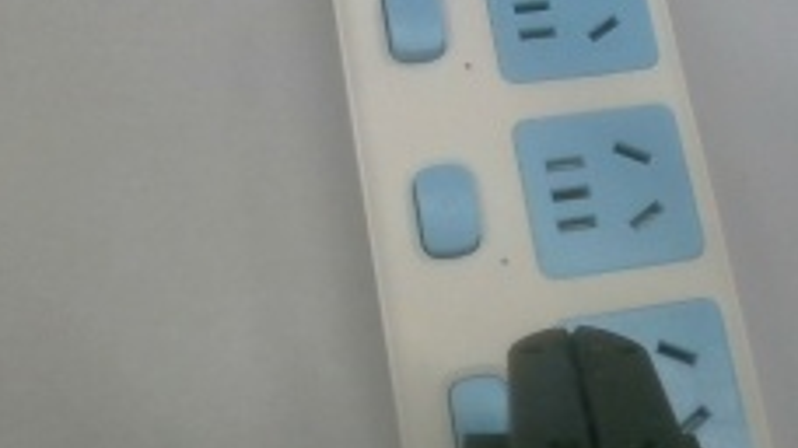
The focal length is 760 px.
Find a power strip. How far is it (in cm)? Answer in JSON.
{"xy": [533, 183], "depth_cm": 15.0}
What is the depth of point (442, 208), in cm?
14.7
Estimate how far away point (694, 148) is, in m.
0.156
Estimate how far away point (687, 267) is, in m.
0.150
